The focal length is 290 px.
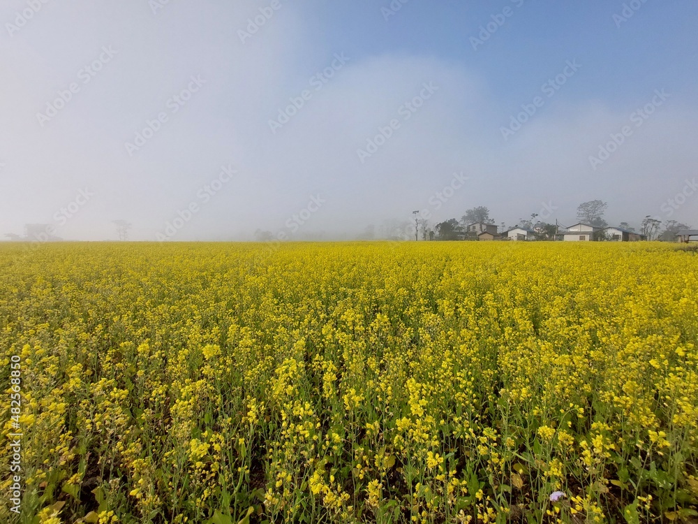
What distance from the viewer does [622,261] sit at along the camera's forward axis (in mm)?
10953

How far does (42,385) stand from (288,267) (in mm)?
8050

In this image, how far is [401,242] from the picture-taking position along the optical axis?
29.3 meters

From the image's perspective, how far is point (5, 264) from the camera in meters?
12.1

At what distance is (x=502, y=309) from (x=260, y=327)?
4.61 metres

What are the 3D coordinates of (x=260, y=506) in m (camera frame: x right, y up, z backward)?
(-0.68, -1.86, -2.19)

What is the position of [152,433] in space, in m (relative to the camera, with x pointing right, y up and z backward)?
(-1.90, -1.66, -2.79)

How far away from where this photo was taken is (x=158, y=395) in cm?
300

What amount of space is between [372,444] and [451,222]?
79474mm

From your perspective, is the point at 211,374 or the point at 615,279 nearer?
the point at 211,374

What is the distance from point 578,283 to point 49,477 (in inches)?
404

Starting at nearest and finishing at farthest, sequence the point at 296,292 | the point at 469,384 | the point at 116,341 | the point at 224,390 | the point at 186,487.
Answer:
the point at 186,487
the point at 469,384
the point at 224,390
the point at 116,341
the point at 296,292

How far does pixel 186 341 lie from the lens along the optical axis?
4355 millimetres

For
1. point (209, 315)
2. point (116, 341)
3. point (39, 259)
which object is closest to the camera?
point (116, 341)

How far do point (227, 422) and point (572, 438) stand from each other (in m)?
2.55

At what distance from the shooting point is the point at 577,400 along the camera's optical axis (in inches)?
114

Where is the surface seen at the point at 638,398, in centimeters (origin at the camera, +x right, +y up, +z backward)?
(256, -121, -255)

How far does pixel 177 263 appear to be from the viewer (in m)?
11.8

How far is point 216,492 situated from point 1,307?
6550 millimetres

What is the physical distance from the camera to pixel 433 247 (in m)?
21.2

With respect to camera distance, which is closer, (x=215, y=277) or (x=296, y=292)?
(x=296, y=292)

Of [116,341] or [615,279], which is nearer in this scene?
[116,341]

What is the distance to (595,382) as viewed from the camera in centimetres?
320
